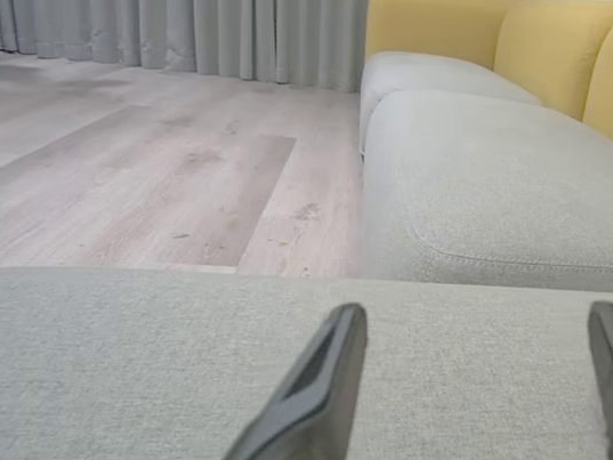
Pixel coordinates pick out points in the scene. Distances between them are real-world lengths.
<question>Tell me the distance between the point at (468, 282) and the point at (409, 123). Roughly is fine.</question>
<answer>approx. 0.59m</answer>
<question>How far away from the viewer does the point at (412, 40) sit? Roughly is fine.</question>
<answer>approx. 2.73m</answer>
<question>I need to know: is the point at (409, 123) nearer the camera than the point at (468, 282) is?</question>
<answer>no</answer>
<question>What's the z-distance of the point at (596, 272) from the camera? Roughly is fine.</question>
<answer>approx. 0.55m</answer>
